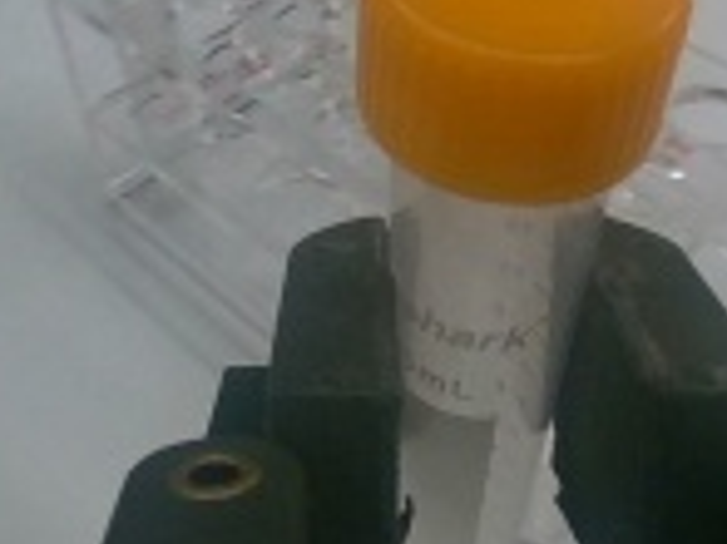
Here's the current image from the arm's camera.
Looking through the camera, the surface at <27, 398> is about 25.5 cm away.
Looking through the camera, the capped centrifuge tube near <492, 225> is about 6.6 cm away.
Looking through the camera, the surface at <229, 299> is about 27.3 cm away.
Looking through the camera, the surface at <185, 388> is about 25.5 cm away.
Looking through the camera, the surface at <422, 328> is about 7.7 cm away.
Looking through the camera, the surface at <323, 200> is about 20.9 cm away.
